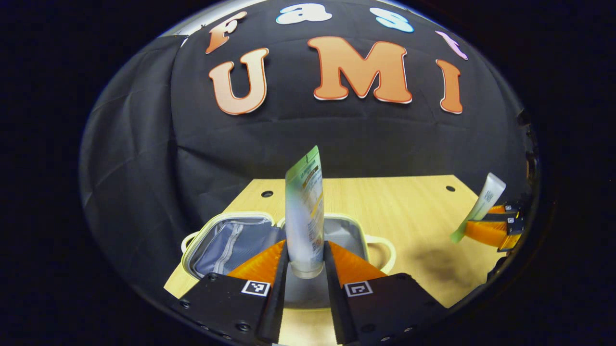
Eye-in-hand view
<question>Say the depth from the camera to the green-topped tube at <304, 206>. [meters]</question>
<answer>0.103 metres</answer>
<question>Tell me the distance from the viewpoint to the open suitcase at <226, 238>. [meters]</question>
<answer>0.369 metres</answer>
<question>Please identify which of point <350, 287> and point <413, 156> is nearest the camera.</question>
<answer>Point <350, 287></answer>
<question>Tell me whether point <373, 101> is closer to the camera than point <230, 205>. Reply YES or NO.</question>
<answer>YES</answer>
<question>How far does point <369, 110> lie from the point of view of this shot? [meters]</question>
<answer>0.507 metres</answer>
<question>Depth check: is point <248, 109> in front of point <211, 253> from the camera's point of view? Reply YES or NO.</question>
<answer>NO</answer>
